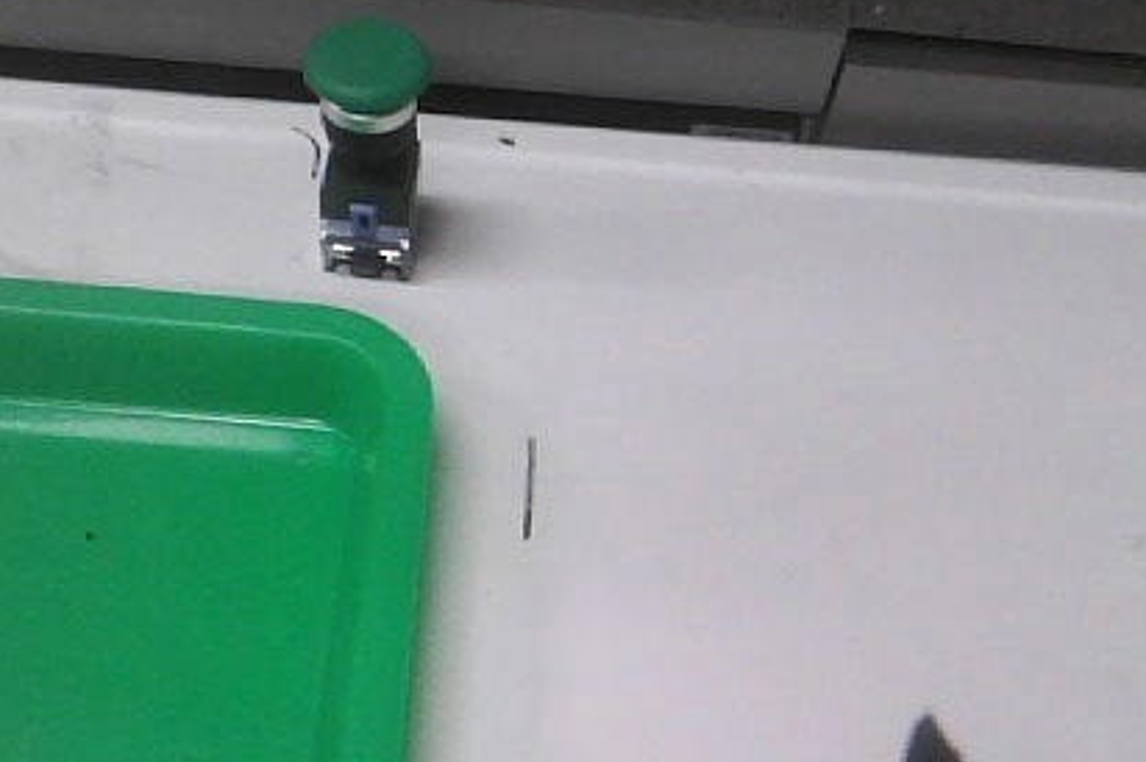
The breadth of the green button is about 3.7 cm.
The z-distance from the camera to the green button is 40.3 cm.
